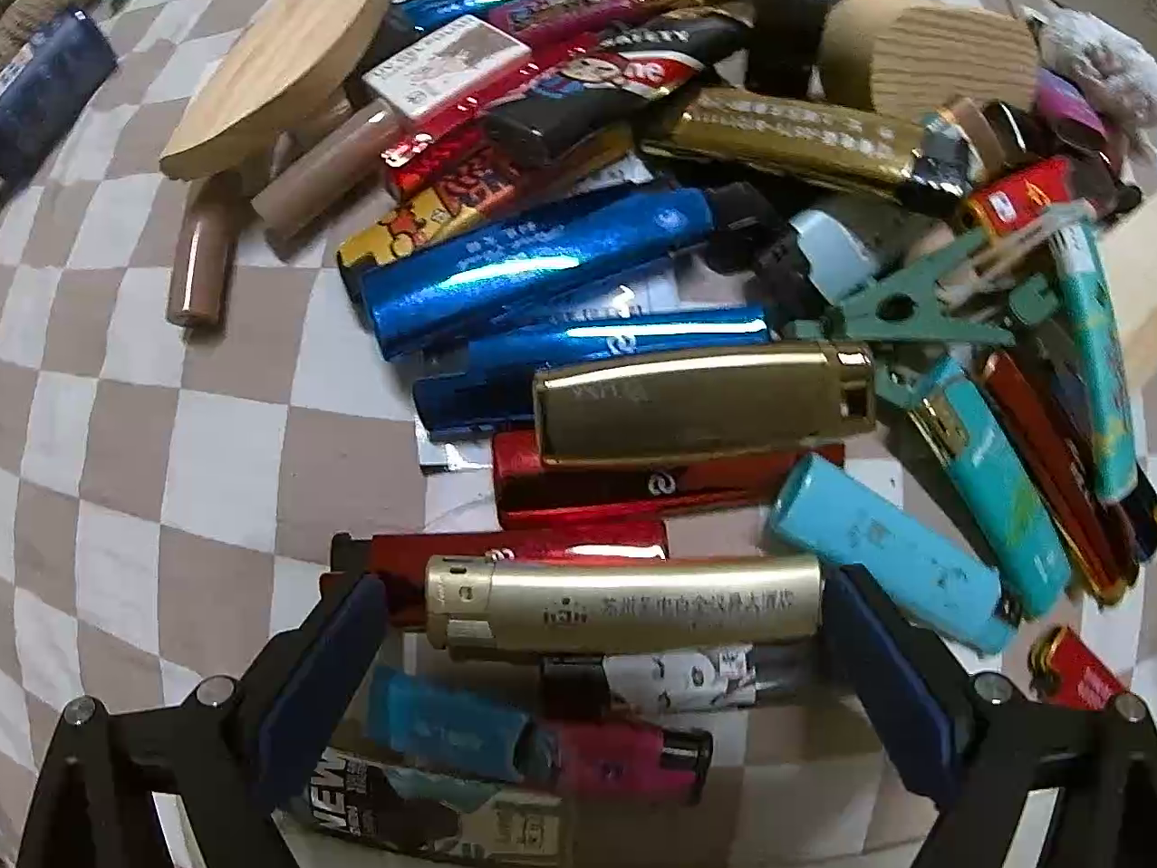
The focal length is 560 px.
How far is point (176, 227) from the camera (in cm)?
13.0
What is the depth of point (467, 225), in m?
0.119
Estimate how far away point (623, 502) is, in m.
0.120
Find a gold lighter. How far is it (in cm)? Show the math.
Position in the image: (689, 403)
Edge pixels: (699, 349), (711, 457)
Span in pixels = √((711 - 699)² + (457 - 349)²) = 109 px
Physical span ≈ 2.2 cm
Distance from the camera = focal length · physical span / span in pixels = 560 · 2.2 / 109 = 11.3 cm
